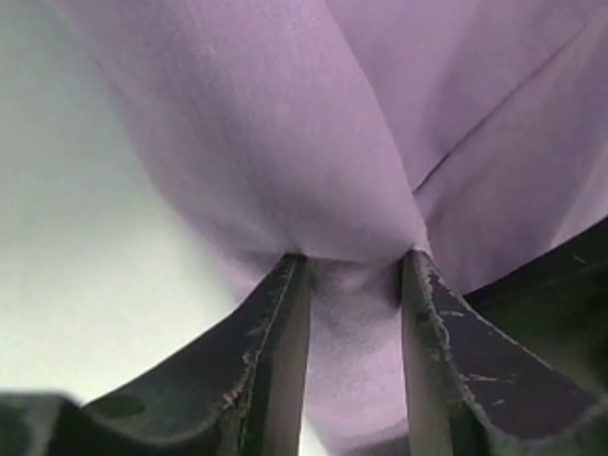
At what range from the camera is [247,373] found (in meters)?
0.088

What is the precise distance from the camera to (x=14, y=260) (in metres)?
0.151

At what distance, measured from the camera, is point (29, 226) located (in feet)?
0.490

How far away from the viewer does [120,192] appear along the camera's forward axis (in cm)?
15.7

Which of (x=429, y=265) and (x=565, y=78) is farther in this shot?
(x=565, y=78)

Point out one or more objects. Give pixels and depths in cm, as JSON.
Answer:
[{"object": "lavender cloth", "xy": [355, 277], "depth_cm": 15.9}]

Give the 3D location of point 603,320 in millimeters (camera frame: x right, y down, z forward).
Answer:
(80, 25, 193)

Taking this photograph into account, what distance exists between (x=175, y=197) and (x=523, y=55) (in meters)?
0.105

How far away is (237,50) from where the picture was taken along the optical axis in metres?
0.131

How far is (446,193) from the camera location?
0.208m

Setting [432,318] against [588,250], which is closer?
[432,318]

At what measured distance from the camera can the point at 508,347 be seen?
0.094m

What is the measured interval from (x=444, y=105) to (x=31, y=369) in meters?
0.118

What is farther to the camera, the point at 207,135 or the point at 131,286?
the point at 131,286

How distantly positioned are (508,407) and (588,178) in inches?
7.11

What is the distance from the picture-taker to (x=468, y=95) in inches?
7.74

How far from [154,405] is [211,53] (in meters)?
0.072

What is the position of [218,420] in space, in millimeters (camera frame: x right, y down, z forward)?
(-8, 17, 69)
